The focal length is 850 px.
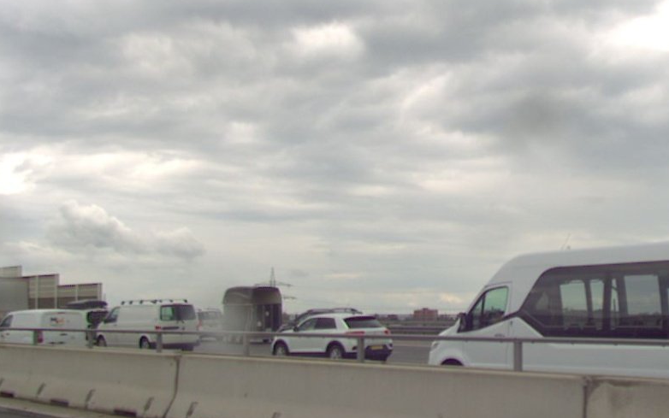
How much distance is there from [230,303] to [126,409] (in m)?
30.4

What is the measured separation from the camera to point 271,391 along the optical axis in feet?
30.2

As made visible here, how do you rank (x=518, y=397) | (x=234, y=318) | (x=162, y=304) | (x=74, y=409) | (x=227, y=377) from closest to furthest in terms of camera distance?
(x=518, y=397), (x=227, y=377), (x=74, y=409), (x=162, y=304), (x=234, y=318)

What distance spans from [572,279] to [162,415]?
7.29 meters

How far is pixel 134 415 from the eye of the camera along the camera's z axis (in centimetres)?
1142

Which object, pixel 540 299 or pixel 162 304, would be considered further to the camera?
pixel 162 304

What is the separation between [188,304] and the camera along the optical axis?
1263 inches

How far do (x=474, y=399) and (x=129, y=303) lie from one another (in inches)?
1115

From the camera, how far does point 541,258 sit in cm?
1412

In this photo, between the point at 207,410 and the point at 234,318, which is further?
the point at 234,318

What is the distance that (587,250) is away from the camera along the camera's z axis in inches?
531

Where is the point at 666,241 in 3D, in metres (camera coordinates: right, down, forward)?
(5.01, 0.46, 12.38)

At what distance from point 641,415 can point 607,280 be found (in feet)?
31.0

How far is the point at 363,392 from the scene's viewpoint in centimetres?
807

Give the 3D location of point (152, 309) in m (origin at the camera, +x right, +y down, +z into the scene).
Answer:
(-6.49, 3.65, 32.04)

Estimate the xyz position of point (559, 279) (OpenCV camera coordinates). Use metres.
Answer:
(3.72, 1.13, 13.74)

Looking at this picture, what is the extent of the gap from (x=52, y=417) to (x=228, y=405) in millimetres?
4377

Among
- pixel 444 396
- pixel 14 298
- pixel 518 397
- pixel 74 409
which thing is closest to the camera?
pixel 518 397

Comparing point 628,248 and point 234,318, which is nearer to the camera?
point 628,248

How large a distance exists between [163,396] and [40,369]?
3824 mm

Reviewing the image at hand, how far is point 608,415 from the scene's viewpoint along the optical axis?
19.6ft

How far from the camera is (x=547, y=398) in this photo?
639 cm

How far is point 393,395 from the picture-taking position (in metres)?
7.74
